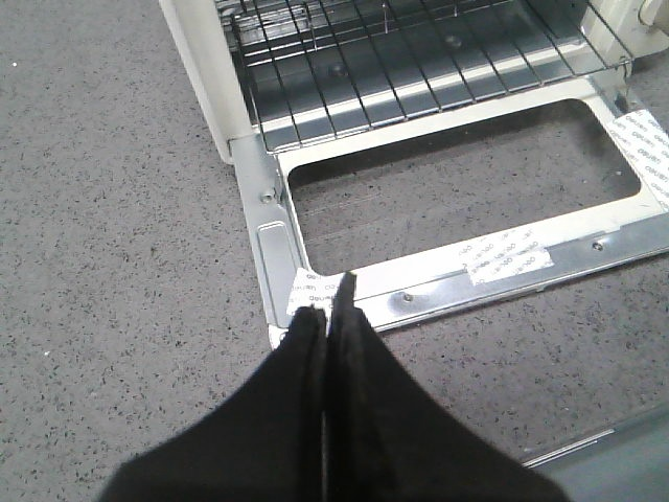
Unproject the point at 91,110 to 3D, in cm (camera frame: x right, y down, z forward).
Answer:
(-21.4, -10.3, 45.3)

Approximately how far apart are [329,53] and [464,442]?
37.7 centimetres

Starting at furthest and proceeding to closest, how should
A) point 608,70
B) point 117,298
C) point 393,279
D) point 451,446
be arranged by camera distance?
point 608,70 → point 117,298 → point 393,279 → point 451,446

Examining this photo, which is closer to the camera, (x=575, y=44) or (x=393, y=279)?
(x=393, y=279)

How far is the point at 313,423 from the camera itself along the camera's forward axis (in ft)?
0.278

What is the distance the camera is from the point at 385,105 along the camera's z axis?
1.219 feet

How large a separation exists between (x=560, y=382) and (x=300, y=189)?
8.53 inches

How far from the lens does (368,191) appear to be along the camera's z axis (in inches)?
15.12

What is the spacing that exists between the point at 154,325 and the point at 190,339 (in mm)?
28

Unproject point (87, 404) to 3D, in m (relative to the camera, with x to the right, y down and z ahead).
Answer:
(-0.151, 0.107, 0.314)

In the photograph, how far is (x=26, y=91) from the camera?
1.547ft

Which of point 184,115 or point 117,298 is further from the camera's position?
point 184,115

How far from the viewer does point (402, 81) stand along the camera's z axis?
0.383 m

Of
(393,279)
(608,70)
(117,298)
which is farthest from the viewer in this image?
(608,70)

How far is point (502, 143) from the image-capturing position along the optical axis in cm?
39.9

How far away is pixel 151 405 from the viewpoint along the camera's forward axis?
312 mm

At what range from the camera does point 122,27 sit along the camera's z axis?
0.513 metres

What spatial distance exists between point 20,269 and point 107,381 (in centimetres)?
11.7

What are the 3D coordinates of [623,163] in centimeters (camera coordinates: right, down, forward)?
(19.5, -4.3, 35.0)

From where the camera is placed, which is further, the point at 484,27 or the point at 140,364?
the point at 484,27

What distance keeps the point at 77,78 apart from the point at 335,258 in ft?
1.016

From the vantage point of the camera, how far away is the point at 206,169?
0.406 m

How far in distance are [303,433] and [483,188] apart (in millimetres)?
333
